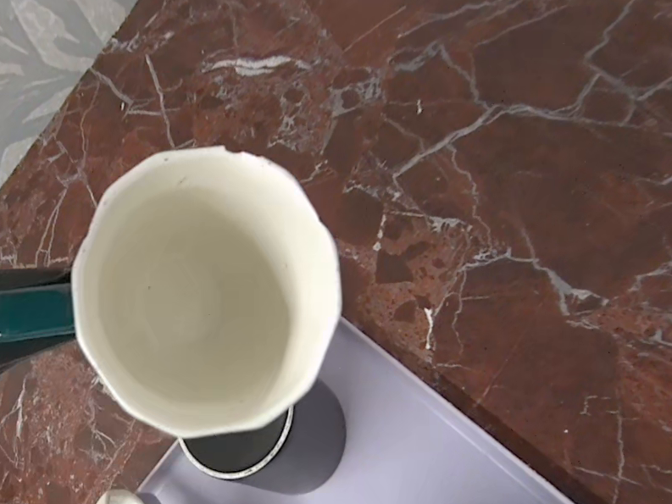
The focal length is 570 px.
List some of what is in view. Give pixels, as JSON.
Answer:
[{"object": "teal mug", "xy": [204, 302]}]

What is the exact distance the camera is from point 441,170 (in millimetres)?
461

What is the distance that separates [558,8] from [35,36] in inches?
21.89

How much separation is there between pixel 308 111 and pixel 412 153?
10.5cm

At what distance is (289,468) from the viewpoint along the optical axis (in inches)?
13.15

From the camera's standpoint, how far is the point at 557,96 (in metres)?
0.46

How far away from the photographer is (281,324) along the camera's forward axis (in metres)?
0.19

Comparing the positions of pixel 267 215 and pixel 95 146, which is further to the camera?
pixel 95 146

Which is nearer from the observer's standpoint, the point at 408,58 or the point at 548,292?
the point at 548,292

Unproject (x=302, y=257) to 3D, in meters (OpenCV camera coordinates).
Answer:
(-0.013, 0.002, 0.190)

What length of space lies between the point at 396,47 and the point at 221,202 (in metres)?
0.37

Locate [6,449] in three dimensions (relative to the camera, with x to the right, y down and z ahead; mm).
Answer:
(-317, 180, 485)

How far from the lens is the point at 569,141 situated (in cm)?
44.1

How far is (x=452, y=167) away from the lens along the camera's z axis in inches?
18.07

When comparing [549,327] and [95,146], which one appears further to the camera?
[95,146]

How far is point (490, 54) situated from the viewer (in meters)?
0.49

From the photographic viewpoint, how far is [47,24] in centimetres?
65.9
